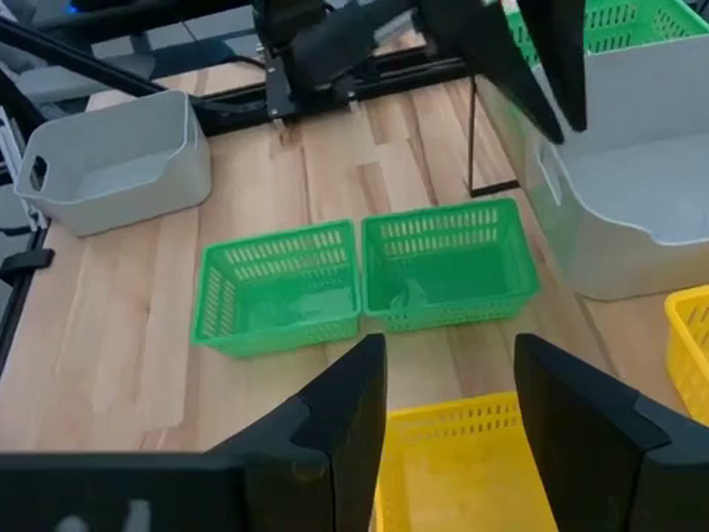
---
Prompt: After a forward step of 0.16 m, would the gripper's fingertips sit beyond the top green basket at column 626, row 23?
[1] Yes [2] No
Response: [2]

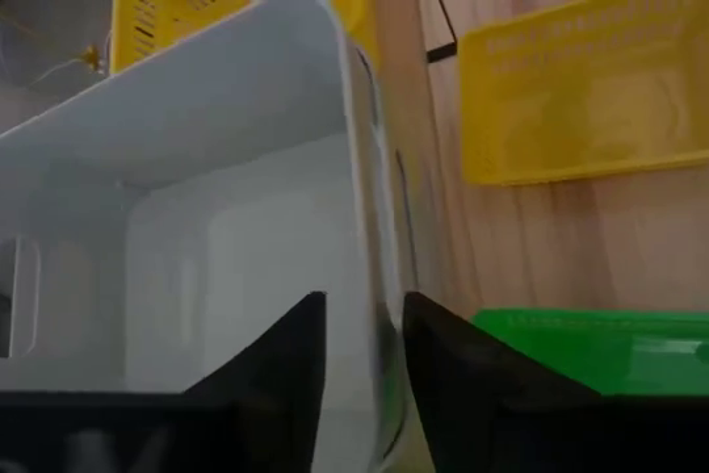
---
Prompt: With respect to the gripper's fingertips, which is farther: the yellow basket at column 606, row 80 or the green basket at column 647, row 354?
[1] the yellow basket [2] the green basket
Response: [1]

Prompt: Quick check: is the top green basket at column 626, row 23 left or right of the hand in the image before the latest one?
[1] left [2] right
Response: [2]

